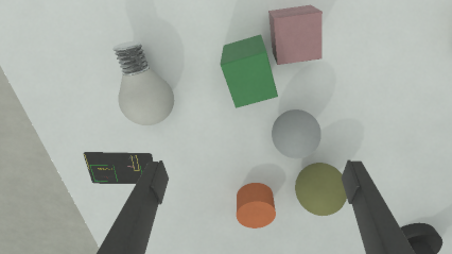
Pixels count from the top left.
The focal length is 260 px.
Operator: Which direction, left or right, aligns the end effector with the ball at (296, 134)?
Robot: Easy: right.
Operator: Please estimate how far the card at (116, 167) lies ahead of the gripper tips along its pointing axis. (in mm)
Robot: The card at (116, 167) is 135 millimetres ahead.
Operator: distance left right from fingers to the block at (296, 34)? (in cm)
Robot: About 3.8 centimetres right, I think.
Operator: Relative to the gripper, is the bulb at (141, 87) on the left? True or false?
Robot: true
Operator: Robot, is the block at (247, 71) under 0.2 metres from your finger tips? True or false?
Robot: true
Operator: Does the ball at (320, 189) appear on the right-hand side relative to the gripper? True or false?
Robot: true
